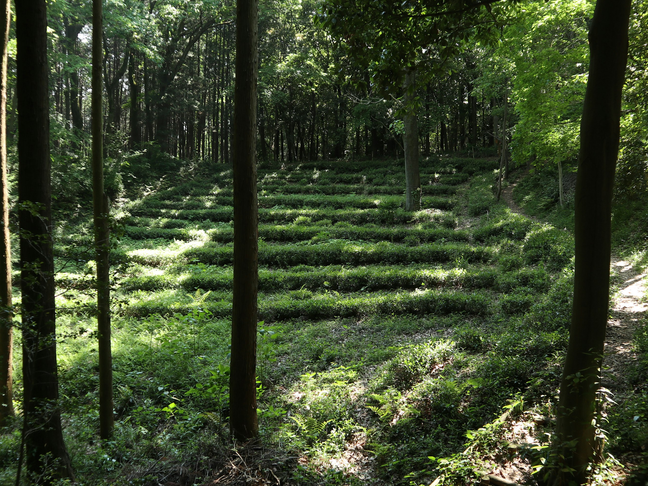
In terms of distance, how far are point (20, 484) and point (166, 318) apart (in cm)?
785

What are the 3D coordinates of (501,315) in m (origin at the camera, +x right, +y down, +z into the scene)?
(4.01, 1.64, 10.63)

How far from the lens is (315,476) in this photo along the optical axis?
17.0 ft

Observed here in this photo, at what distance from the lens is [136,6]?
27.5 m

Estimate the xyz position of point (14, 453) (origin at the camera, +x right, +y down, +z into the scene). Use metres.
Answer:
(-4.02, 2.73, 5.94)

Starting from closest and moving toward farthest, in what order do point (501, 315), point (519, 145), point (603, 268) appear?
point (603, 268), point (501, 315), point (519, 145)

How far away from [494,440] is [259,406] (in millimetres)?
3628

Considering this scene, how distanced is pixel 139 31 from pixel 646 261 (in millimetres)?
26947

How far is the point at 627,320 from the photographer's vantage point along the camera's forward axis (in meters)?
8.41

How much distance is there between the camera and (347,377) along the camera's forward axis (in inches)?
327

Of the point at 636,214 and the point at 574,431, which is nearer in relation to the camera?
the point at 574,431

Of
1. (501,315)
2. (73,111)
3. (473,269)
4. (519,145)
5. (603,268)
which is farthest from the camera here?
(73,111)

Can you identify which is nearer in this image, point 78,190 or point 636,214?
point 636,214

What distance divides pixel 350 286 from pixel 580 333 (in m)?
10.3

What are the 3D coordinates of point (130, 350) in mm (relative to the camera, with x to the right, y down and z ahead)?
(-4172, 2323, 9973)

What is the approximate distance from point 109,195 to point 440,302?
19.3 meters

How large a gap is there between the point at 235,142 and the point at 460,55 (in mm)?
3194

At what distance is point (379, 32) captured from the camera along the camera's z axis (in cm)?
545

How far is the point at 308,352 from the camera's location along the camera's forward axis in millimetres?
9841

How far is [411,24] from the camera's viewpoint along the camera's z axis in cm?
535

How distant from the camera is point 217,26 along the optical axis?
35980 mm

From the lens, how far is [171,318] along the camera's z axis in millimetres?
12211

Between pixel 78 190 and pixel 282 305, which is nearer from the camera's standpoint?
pixel 282 305
